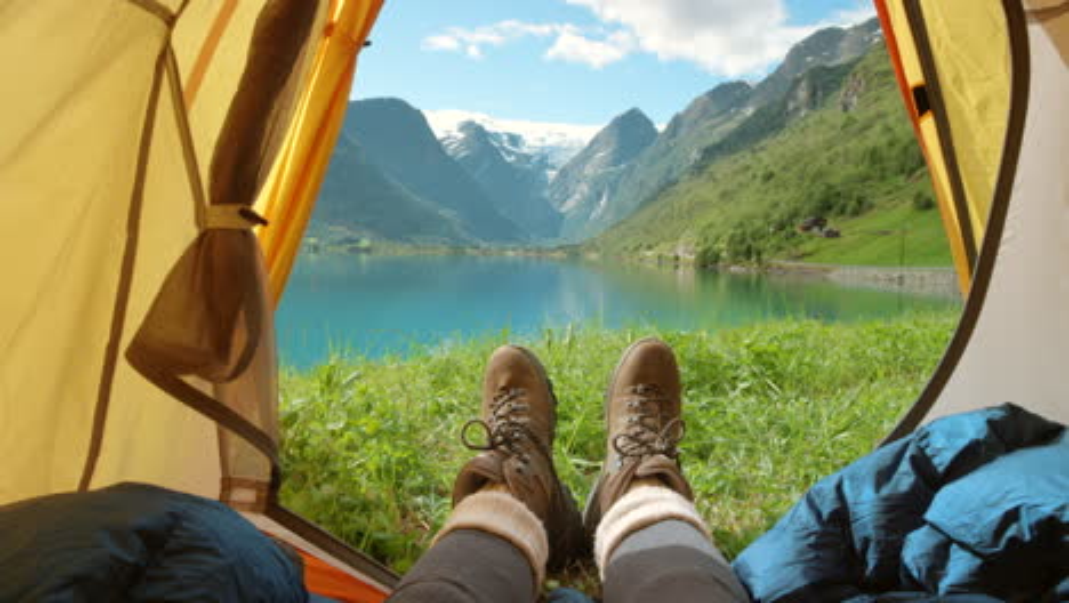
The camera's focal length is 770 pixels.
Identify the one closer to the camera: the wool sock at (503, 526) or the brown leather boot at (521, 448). the wool sock
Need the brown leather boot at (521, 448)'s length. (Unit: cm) about 32.0cm
